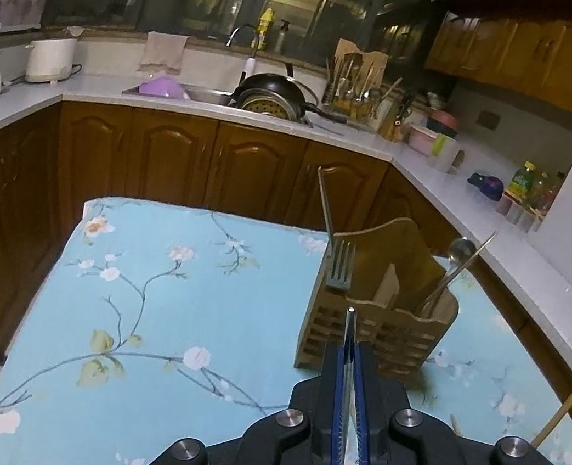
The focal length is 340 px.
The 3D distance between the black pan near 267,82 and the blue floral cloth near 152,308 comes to 49.1 in.
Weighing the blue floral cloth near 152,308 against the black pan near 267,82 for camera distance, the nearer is the blue floral cloth.
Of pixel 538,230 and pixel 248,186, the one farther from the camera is pixel 248,186.
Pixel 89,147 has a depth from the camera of 48.8 in.
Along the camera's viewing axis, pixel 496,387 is 14.8 in out.
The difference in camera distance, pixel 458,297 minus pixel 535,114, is -24.5 in.
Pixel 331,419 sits 2.9 in from the camera.
